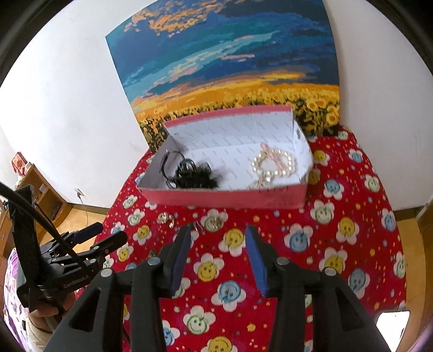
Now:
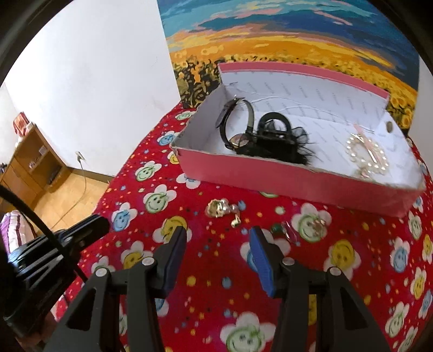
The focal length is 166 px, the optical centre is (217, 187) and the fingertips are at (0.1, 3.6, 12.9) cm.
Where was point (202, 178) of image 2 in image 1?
[157, 202]
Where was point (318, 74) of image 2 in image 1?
[228, 113]
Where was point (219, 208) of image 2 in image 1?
[163, 218]
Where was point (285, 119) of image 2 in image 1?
[192, 162]
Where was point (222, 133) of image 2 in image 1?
[164, 175]
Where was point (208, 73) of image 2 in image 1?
[161, 126]
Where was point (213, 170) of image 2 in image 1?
[159, 198]
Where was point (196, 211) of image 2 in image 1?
[154, 221]
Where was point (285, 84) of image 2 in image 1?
[208, 127]
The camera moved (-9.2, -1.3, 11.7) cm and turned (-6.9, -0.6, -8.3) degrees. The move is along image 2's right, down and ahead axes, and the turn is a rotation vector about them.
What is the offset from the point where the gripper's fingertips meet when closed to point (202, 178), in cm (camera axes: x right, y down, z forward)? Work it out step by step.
In image 1: (157, 202)
Lens distortion: too large to triangulate
Depth ≈ 17.7 cm
Right of the camera = (x - centre x) × depth / focal length = (202 - 217) × 17.7 / 166 = -1.6 cm
Down from the camera = (y - centre y) × depth / focal length = (178 - 187) × 17.7 / 166 = -1.0 cm
From the fingertips = (right, down, depth) - fingertips = (-1.6, -1.0, 17.7) - (0.1, 3.6, 12.9) = (-1.7, -4.6, 4.8) cm
Between the fingers? no
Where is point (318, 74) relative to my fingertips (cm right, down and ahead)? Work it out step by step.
In image 1: (228, 113)
Lens distortion: too large to triangulate
Depth ≈ 15.5 cm
Right of the camera ≈ 13.8 cm
Down from the camera ≈ -15.5 cm
From the fingertips = (right, down, depth) - fingertips = (13.8, -15.5, 15.5) - (0.1, 3.6, 12.9) = (13.7, -19.1, 2.6) cm
Between the fingers? no
